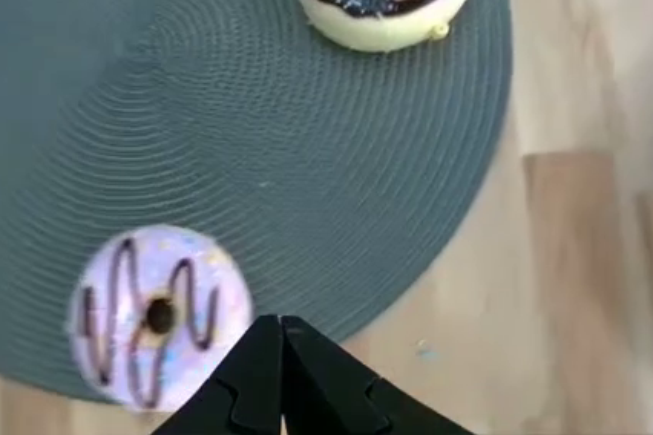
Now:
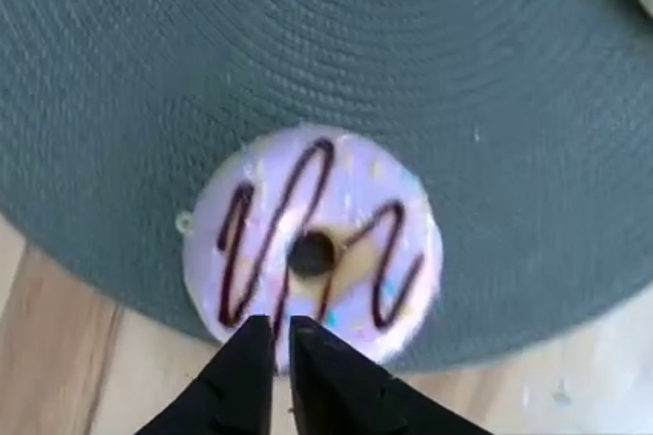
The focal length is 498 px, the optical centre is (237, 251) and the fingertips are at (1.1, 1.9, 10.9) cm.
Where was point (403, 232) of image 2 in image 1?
[196, 277]
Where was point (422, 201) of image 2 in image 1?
[206, 250]
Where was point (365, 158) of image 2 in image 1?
[156, 239]
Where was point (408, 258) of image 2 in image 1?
[205, 293]
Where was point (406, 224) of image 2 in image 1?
[196, 271]
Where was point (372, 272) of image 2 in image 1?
[184, 313]
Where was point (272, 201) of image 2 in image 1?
[105, 292]
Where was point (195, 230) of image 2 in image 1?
[71, 329]
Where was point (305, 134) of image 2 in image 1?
[116, 240]
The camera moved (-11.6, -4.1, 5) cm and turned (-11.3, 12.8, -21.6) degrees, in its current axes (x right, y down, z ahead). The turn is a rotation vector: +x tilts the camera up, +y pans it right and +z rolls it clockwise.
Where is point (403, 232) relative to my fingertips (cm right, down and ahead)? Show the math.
Match in image 1: (196, 277)
Lens distortion: small
With the camera's turn undone = (196, 277) rotated by (11.3, -12.8, 21.6) degrees = (93, 139)
Parallax in x = 93 - 403 = -310 px
Pixels from centre = 93 - 237 = -144 px
Depth = (focal length · move right - pixels from centre · move ahead) / parallax = (498 · (-11.6) - (-144) · 5) / (-310) = (-5776.8 - (-720)) / (-310) = -5056.8 / (-310) = 16.3 cm
Right of the camera = (x - centre x) · depth / focal length = (403 - 237) · 16.3 / 498 = 5.4 cm
Down from the camera = (y - centre y) · depth / focal length = (232 - 251) · 16.3 / 498 = -0.6 cm
Offset = (right, down, depth) - fingertips = (5.4, -0.6, 16.3) - (1.1, 1.9, 10.9) = (4.3, -2.5, 5.4) cm
Between the fingers? no
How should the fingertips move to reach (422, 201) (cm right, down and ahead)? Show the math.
Match in image 1: (206, 250)
Lens distortion: small
With the camera's turn undone = (206, 250) rotated by (11.3, -12.8, 21.6) degrees = (113, 116)
Parallax in x = 113 - 422 = -309 px
Pixels from centre = 113 - 237 = -124 px
Depth = (focal length · move right - pixels from centre · move ahead) / parallax = (498 · (-11.6) - (-124) · 5) / (-309) = (-5776.8 - (-620)) / (-309) = -5156.8 / (-309) = 16.7 cm
Right of the camera = (x - centre x) · depth / focal length = (422 - 237) · 16.7 / 498 = 6.2 cm
Down from the camera = (y - centre y) · depth / focal length = (201 - 251) · 16.7 / 498 = -1.7 cm
Offset = (right, down, depth) - fingertips = (6.2, -1.7, 16.7) - (1.1, 1.9, 10.9) = (5.1, -3.6, 5.8) cm
Between the fingers? no
